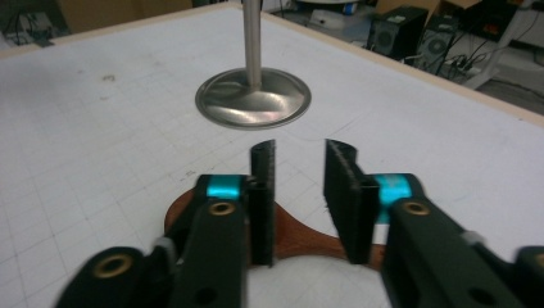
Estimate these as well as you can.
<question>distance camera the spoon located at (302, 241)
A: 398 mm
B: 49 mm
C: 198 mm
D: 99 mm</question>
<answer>C</answer>
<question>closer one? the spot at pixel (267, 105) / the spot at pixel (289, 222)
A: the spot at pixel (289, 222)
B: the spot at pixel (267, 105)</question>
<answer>A</answer>
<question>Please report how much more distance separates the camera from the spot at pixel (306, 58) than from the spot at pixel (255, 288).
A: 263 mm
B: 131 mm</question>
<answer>A</answer>
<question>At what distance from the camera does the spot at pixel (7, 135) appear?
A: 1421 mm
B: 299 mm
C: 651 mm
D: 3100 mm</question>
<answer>B</answer>
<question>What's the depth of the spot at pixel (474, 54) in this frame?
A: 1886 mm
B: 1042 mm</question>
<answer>A</answer>
